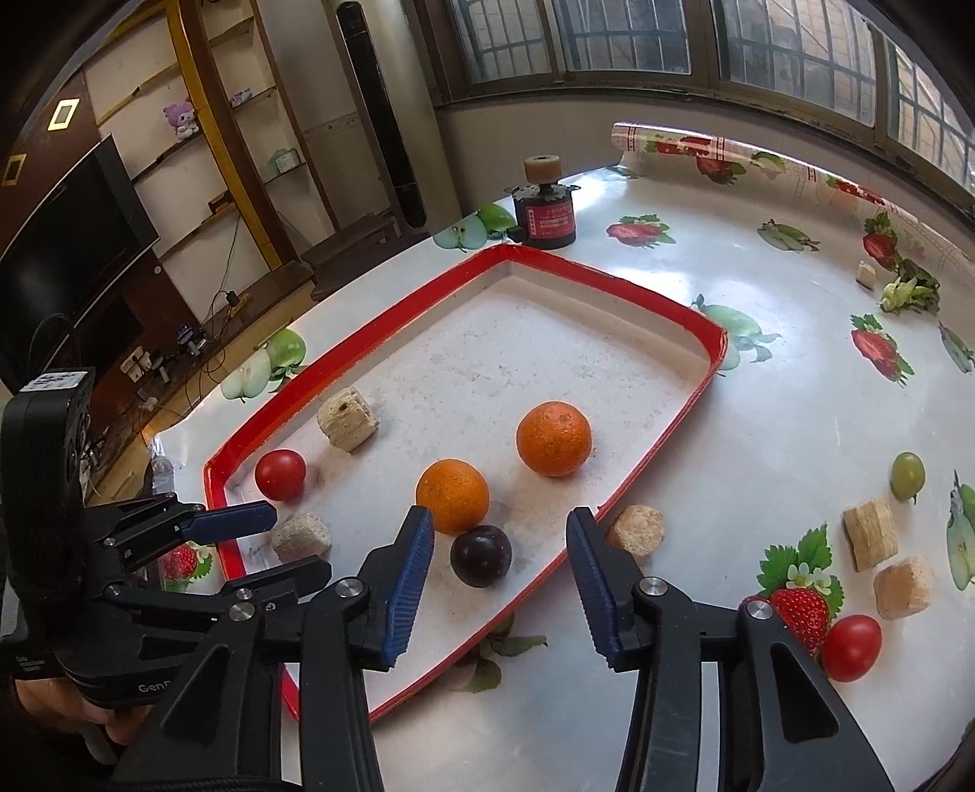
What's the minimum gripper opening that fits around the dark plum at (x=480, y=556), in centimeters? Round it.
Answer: around 3 centimeters
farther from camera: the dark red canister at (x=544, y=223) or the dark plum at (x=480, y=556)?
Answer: the dark red canister
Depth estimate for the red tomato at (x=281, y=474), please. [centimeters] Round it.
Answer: around 19 centimeters
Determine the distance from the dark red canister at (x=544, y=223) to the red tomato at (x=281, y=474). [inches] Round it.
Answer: around 12 inches
